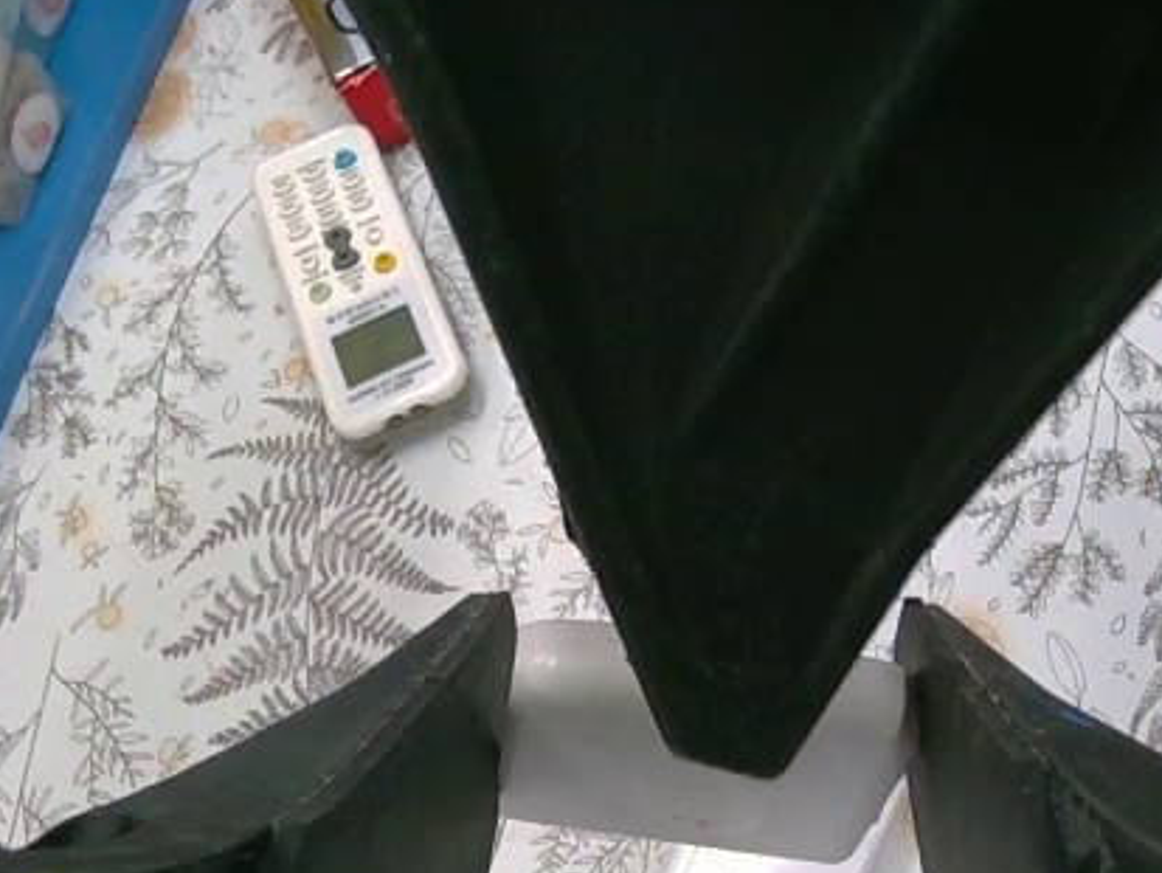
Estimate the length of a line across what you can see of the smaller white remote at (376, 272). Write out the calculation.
True size ≈ 4.9 cm
Edge pixels: (293, 306), (424, 254)
Apparent size = √((424 - 293)² + (306 - 254)²) = 141 px
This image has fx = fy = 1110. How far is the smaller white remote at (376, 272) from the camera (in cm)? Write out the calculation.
Distance from the camera = focal length · true size / apparent size = 1110 · 4.9 / 141 = 38.6 cm
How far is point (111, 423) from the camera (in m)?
0.404
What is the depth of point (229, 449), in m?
0.393
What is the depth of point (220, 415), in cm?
40.0
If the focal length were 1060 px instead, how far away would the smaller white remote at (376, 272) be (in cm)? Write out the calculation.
Distance from the camera = focal length · true size / apparent size = 1060 · 4.9 / 141 = 36.8 cm
